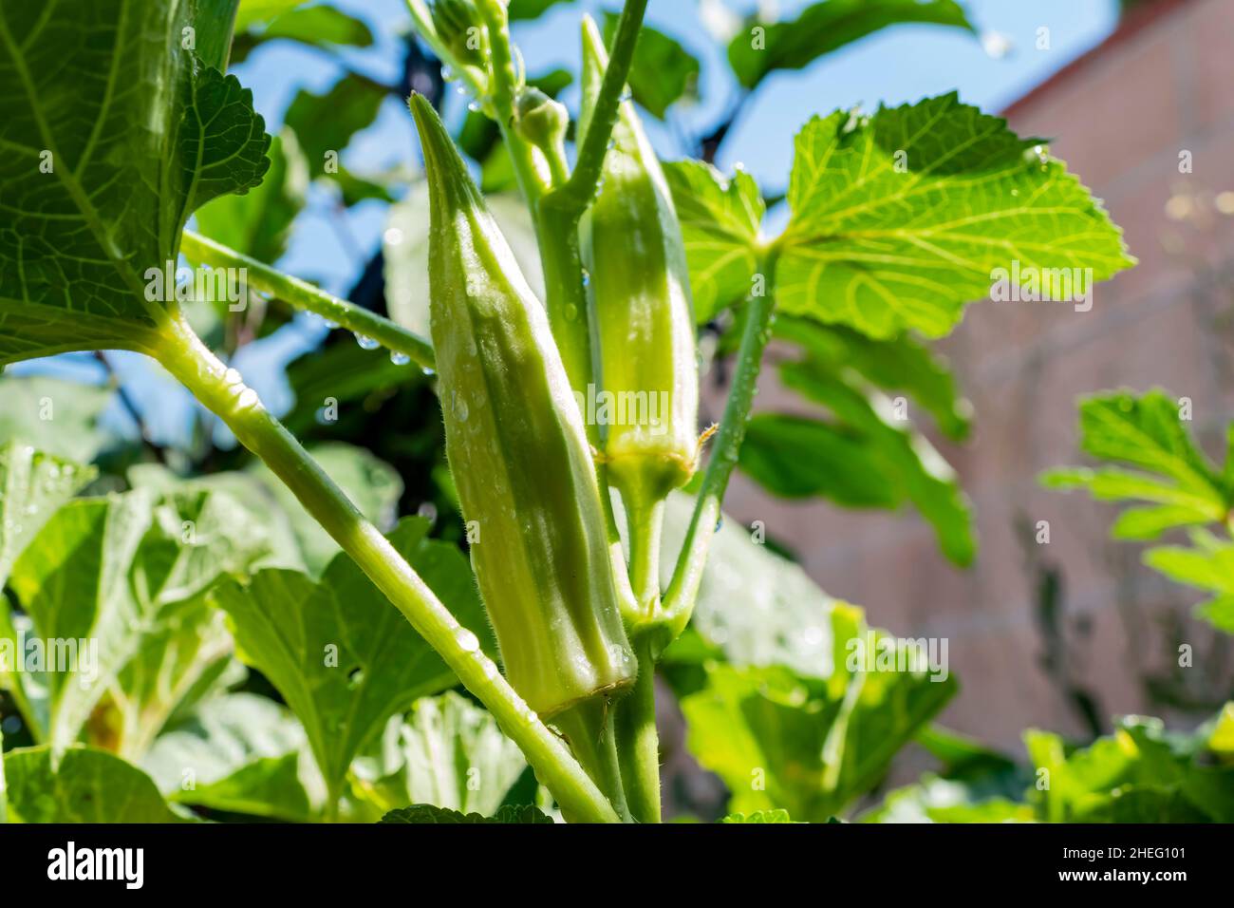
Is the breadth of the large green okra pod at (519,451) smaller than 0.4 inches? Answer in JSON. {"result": false}
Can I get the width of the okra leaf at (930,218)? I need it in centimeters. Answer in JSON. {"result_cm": 8.3}
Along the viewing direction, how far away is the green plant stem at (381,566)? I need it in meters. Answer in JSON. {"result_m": 0.328}
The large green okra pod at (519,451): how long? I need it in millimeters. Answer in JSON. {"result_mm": 116}
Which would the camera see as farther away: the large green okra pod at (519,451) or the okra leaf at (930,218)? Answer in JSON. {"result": "okra leaf"}
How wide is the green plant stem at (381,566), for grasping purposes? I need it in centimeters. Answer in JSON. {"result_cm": 0.7}
